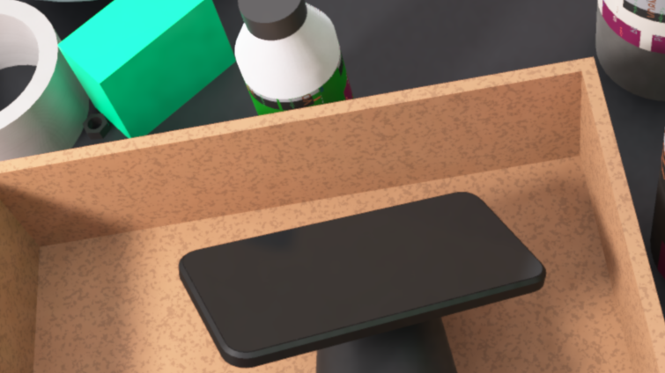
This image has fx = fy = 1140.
- Estimate depth: the bottle @ (x=287, y=48). (in millimeters) Number only.
= 529
- How far is the phone @ (x=355, y=277) from where the picture was taken (millimeters)? Number only.
= 468
- In this picture, how far from the camera is the nut @ (x=94, y=121) (millimeters)? Number only.
= 642
- Depth reading at the block @ (x=149, y=52) (millimeters)? Number only.
= 597
- Depth estimate for the spot at (x=264, y=142), please. (in millimeters) Number only.
= 541
- How far away does the spot at (x=557, y=123) sit from the point where this was shot (millimeters)? Number only.
= 550
- How far from the camera would you say the spot at (x=286, y=174) is (millimeters)? Number only.
= 567
